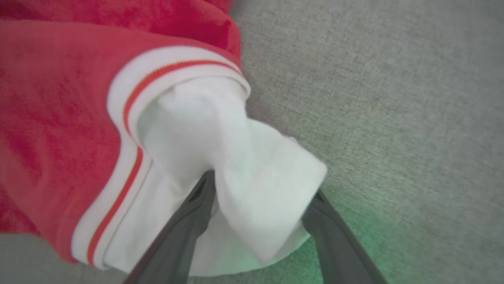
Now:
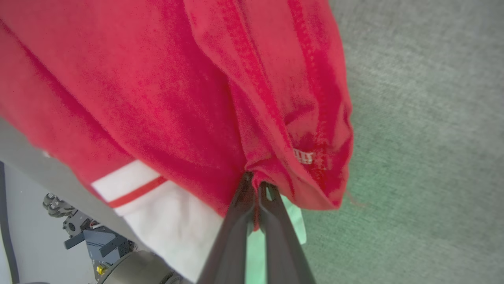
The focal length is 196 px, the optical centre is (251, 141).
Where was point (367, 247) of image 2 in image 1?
out of view
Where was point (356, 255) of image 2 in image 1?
out of view
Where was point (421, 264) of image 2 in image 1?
out of view
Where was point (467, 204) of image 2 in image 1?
out of view
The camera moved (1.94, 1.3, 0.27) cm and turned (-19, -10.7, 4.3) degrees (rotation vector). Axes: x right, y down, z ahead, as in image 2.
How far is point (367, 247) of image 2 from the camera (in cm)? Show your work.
In image 1: out of view, so can't triangulate
Depth ≈ 10.1 cm
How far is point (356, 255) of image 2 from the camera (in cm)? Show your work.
In image 1: out of view, so can't triangulate
Depth ≈ 10.4 cm
